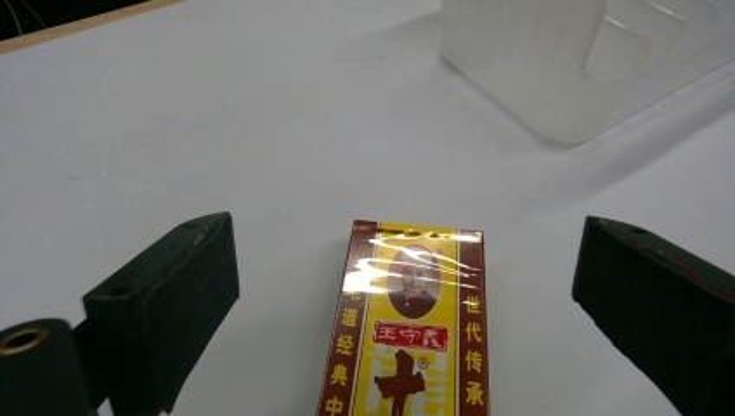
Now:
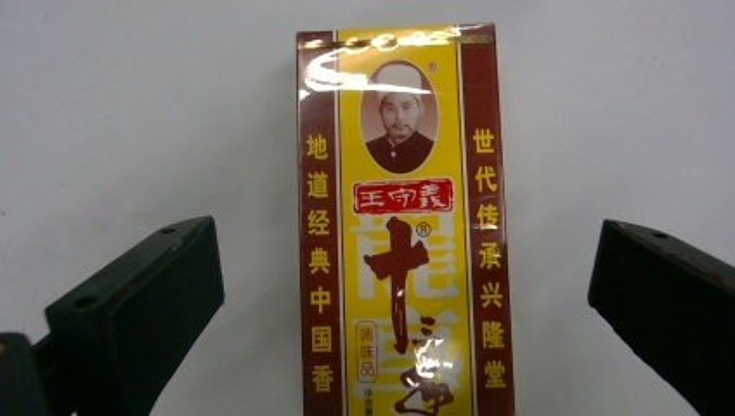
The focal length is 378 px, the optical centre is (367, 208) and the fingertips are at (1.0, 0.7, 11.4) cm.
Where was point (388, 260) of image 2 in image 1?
[393, 382]
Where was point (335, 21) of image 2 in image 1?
[380, 218]
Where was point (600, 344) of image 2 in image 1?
out of view
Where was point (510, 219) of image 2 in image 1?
[492, 370]
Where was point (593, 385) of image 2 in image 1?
out of view
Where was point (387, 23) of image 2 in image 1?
[413, 223]
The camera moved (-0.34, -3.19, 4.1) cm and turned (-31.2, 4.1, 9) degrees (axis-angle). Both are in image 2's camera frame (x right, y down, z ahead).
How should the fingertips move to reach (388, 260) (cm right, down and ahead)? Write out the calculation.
Same point in image 1: (393, 382)
Lens distortion: small
Without the rotation = (393, 382) rotated by (31.2, -4.1, -9) degrees = (373, 162)
Parallax in y = 162 − 260 = -98 px
Pixels from centre = 162 − 208 = -46 px
Depth = (focal length × move down − pixels from centre × move ahead) ÷ parallax = (378 × (-3.19) − (-46) × 4.1) ÷ (-98) = (-1205.82 − (-188.6)) ÷ (-98) = -1017.22 ÷ (-98) = 10.4 cm
Right of the camera = (x − centre x) × depth ÷ focal length = (388 − 367) × 10.4 ÷ 378 = 0.6 cm
Down from the camera = (y − centre y) × depth ÷ focal length = (260 − 208) × 10.4 ÷ 378 = 1.4 cm
From the fingertips = (right, down, depth) − fingertips = (0.6, 1.4, 10.4) − (1.0, 0.7, 11.4) = (-0.4, 0.7, -1.0) cm
If I closed now, would that point be between the fingertips? yes
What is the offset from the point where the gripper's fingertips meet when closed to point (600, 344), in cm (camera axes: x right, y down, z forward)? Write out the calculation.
Same point in image 1: out of view, so can't triangulate
Depth ≈ 13.0 cm
Right of the camera = (x − centre x) × depth ÷ focal length = (600 − 367) × 13.0 ÷ 378 = 8.0 cm
Down from the camera = (y − centre y) × depth ÷ focal length = (344 − 208) × 13.0 ÷ 378 = 4.7 cm
From the fingertips = (right, down, depth) − fingertips = (8.0, 4.7, 13.0) − (1.0, 0.7, 11.4) = (7.0, 4.0, 1.6) cm
If I closed now, would that point be between the fingertips? no
